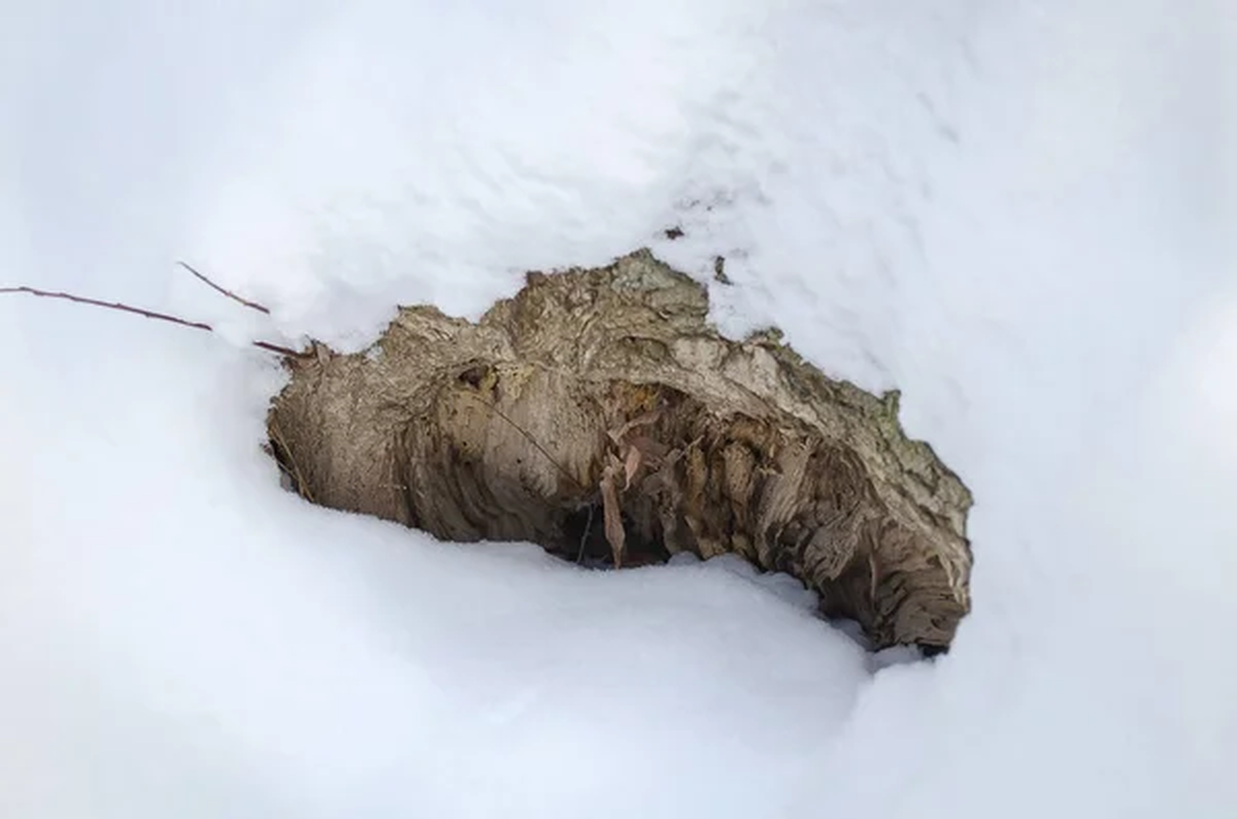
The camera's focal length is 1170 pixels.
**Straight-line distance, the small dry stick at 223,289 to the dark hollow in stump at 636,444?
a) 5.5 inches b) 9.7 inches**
b)

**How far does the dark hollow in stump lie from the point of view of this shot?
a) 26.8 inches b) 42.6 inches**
a)

